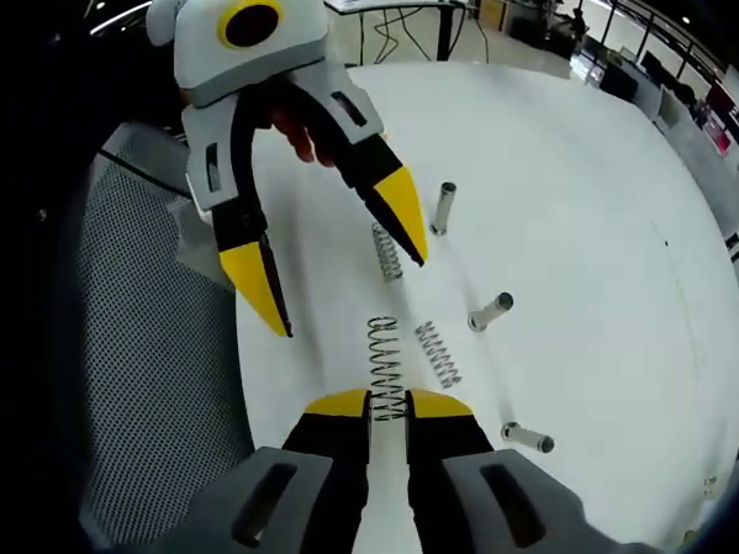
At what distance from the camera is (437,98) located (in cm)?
32.9

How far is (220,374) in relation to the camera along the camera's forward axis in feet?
0.69

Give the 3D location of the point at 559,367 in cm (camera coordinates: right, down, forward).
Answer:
(16.3, 7.8, 17.3)

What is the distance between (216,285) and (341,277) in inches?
5.35

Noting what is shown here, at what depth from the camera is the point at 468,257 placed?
0.720 feet

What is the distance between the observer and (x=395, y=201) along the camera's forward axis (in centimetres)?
12.1

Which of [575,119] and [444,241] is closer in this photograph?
[444,241]

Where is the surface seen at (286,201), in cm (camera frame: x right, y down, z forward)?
(-8.8, -8.0, 26.0)

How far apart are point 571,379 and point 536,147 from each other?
29.9 centimetres

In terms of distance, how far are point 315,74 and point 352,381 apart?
0.666 ft

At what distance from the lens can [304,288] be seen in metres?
0.22

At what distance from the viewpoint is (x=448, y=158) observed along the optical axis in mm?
270

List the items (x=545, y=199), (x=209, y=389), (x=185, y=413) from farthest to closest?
(x=545, y=199), (x=209, y=389), (x=185, y=413)

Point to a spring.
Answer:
(384,354)

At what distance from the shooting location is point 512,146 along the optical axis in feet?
0.91

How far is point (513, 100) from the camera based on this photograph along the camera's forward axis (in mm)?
329

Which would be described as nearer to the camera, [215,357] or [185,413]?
[185,413]

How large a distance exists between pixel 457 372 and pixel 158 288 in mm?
262
